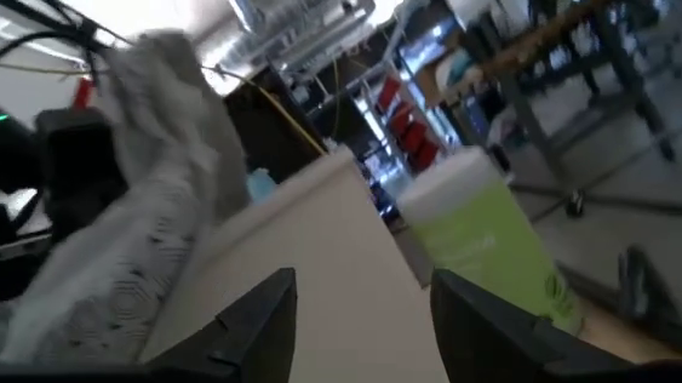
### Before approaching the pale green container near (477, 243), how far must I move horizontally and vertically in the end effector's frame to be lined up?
right 141 mm, down 100 mm

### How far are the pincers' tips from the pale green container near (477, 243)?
308 mm

